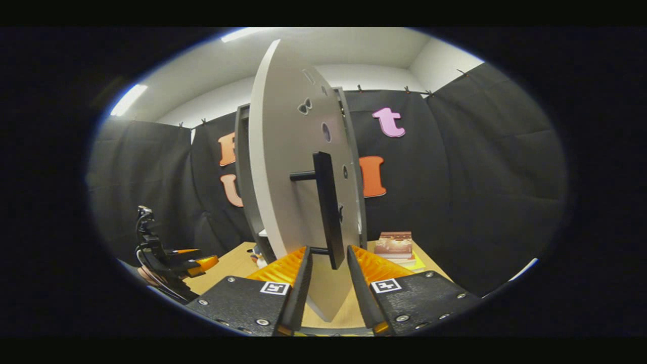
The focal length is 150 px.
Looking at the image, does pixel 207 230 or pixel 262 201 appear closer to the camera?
pixel 262 201

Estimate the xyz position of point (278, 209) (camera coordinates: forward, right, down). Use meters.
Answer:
(0.125, -0.038, 0.015)

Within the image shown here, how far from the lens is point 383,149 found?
0.800 meters

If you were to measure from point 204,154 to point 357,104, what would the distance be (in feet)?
3.600

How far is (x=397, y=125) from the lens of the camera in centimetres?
75.5

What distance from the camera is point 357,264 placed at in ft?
0.349

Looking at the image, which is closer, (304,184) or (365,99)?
(304,184)

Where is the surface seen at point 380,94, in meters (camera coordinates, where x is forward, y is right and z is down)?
(0.728, 0.376, -0.748)

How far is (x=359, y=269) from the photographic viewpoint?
9.7 cm

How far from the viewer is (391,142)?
0.784 metres

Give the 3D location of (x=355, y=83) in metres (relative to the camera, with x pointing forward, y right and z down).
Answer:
(0.817, 0.236, -0.955)

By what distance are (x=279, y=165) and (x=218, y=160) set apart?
1012 millimetres

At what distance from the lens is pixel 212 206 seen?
0.880 meters

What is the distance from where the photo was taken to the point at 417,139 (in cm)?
74.7

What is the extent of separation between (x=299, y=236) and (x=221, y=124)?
1.126m

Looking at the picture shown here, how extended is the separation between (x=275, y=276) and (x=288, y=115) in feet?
0.573

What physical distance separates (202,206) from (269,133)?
1.121 m

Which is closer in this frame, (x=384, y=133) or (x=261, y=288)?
(x=261, y=288)

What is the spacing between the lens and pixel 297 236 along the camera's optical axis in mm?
146

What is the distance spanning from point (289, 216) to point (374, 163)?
78.9cm

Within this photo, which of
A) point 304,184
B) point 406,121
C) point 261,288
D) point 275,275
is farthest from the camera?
point 406,121

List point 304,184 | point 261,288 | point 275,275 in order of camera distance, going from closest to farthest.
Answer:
point 261,288 → point 275,275 → point 304,184

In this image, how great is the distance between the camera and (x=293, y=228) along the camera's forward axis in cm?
14.2
